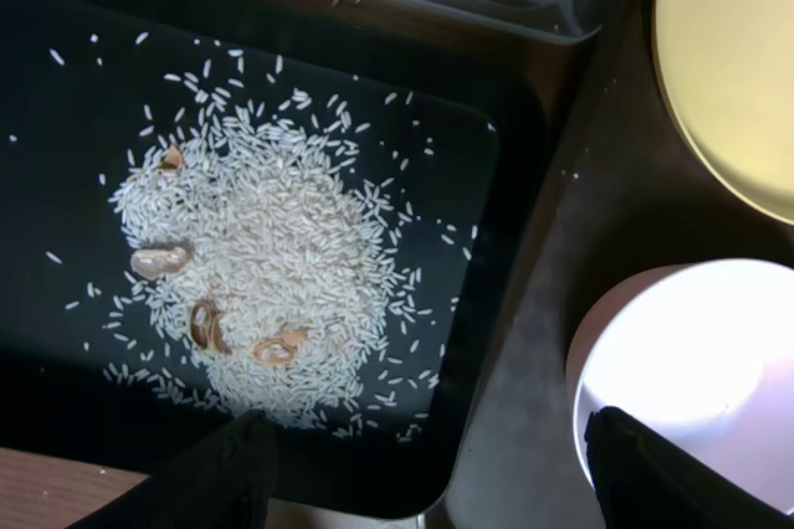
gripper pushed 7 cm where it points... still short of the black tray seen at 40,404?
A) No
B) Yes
B
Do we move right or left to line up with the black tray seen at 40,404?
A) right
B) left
B
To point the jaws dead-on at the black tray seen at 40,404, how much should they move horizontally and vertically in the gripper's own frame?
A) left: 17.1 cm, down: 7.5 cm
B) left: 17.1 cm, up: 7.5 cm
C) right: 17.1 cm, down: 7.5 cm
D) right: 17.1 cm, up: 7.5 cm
A
